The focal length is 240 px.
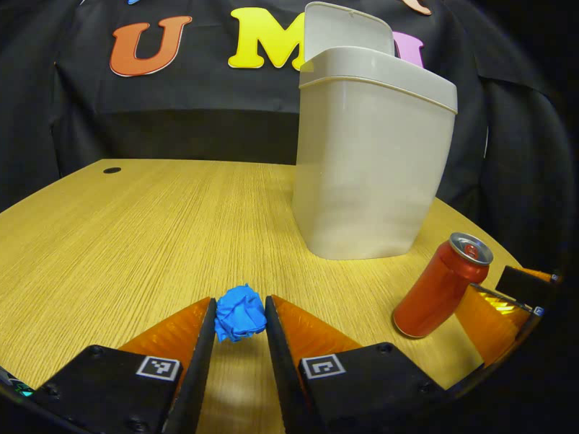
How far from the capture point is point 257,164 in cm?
62.3

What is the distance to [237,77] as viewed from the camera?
0.550 meters

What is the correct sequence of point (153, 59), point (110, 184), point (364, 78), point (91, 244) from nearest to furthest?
point (364, 78) < point (91, 244) < point (110, 184) < point (153, 59)

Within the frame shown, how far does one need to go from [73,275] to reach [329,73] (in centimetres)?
36.9

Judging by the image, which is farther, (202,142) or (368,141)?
(202,142)

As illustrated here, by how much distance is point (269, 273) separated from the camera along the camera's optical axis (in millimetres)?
244

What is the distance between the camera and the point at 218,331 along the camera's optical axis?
11.5 cm

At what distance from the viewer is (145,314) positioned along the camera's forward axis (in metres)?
0.158

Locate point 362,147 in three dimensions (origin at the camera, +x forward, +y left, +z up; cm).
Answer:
(21.7, -7.7, 7.8)

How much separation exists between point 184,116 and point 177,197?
0.376 metres

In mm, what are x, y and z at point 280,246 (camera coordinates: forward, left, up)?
(294, 11, -43)

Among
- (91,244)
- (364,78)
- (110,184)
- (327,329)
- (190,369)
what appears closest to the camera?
(190,369)

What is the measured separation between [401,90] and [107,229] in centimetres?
42.0

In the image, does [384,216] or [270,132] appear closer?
[384,216]

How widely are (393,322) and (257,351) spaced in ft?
0.458

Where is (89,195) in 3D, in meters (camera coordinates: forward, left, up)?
(0.322, 0.388, 0.045)

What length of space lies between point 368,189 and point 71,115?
36.02 inches

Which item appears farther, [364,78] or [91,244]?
[91,244]

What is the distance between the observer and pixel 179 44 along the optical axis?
453 millimetres

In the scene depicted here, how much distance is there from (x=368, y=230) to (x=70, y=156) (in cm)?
94.0

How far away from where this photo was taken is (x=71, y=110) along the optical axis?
0.433 m

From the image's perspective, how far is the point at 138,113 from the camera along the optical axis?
1.731ft

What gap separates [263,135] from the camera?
2.124 ft
